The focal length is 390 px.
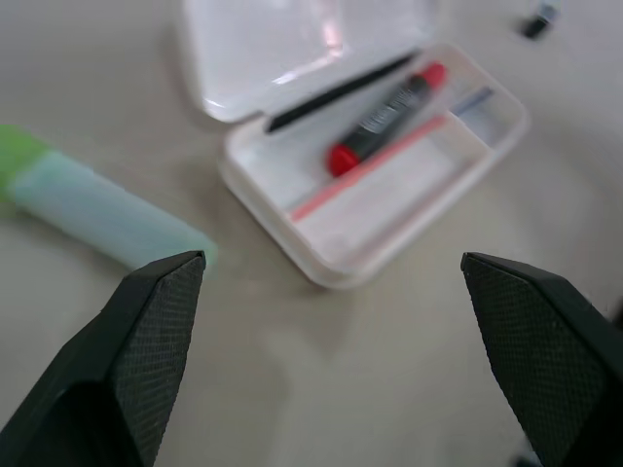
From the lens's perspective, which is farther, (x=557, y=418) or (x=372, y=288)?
(x=372, y=288)

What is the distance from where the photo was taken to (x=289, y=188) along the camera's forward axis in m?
0.178

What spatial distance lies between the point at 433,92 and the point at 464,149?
41 millimetres

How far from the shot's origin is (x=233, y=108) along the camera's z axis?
0.566 feet

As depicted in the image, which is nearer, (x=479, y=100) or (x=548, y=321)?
(x=548, y=321)

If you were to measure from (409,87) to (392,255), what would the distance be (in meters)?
0.109

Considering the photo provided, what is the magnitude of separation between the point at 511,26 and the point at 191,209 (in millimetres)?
274

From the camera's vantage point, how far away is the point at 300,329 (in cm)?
14.9

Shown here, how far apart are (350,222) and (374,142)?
0.157 ft

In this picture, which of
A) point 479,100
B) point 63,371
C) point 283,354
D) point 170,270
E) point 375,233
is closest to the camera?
point 63,371

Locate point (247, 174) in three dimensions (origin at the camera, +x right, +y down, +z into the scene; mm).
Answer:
(-26, -25, 163)

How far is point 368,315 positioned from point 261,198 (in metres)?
0.066

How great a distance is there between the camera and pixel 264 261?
159 millimetres

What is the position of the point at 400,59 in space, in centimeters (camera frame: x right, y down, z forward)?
(5.5, -10.6, 23.3)

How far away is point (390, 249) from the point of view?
0.168 metres

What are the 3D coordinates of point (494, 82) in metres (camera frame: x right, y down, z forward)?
(0.118, -0.098, 0.244)

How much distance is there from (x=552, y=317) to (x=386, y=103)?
0.167 meters

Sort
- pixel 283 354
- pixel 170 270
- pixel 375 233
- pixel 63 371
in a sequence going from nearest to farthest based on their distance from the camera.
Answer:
pixel 63 371 < pixel 170 270 < pixel 283 354 < pixel 375 233

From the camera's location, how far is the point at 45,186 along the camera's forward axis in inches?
5.71

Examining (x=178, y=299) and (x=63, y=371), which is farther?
(x=178, y=299)

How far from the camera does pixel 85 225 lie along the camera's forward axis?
14.3 cm

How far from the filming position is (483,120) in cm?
23.0

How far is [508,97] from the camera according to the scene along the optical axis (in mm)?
241
